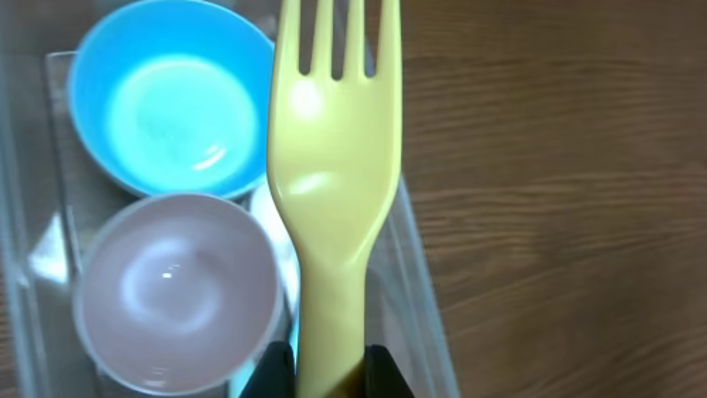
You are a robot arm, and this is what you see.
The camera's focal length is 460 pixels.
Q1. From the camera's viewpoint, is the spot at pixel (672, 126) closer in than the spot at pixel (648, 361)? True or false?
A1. False

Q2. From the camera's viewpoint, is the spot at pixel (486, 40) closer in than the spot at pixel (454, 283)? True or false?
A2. False

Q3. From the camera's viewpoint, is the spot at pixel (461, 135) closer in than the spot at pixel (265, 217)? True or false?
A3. False

